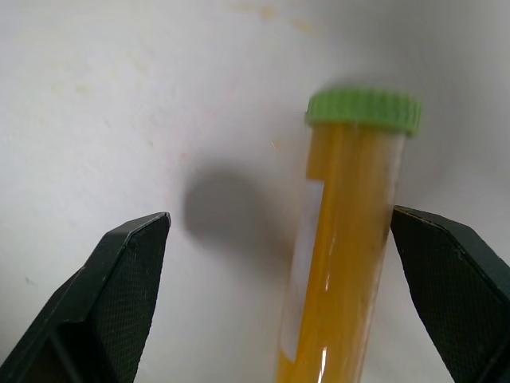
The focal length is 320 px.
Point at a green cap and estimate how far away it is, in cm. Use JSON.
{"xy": [392, 111], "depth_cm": 8.4}
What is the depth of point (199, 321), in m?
0.12
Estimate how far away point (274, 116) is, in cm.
11.2
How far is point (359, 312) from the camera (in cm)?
8.9
